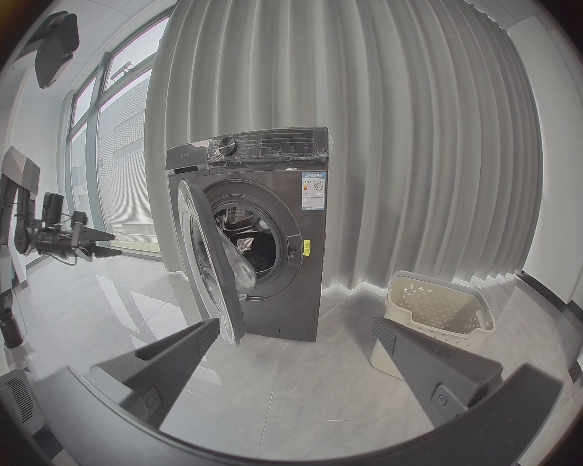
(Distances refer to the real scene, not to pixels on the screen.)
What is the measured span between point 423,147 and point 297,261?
3.008 ft

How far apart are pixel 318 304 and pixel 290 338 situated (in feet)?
0.81

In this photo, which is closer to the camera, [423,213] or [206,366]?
[206,366]

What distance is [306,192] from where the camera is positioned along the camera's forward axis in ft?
1.53

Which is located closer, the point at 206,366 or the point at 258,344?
the point at 206,366

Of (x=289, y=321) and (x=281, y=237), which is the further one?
(x=289, y=321)

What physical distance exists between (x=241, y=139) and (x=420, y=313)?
37.68 inches

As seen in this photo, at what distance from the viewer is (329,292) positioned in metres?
1.02

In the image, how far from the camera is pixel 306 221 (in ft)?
1.61

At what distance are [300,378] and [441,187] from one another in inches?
47.45

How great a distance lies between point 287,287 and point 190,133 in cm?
101.9

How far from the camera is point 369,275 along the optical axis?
1021mm

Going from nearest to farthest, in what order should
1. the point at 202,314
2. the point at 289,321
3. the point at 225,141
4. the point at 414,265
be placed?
the point at 225,141 < the point at 289,321 < the point at 202,314 < the point at 414,265

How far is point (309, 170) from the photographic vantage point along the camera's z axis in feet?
1.46

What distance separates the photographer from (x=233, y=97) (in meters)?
0.77

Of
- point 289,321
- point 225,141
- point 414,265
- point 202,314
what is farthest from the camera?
point 414,265

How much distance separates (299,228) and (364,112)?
0.72 m

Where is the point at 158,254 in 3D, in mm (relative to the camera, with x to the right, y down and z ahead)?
(-1390, 217, 1455)

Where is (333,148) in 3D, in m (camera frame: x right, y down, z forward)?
(0.218, -0.441, 0.792)

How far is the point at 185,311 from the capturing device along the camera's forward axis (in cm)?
82.7

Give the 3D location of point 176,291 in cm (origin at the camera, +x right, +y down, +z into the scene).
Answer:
(-81.5, 40.5, 99.6)

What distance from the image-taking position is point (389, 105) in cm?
67.7

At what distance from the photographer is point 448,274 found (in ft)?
2.94
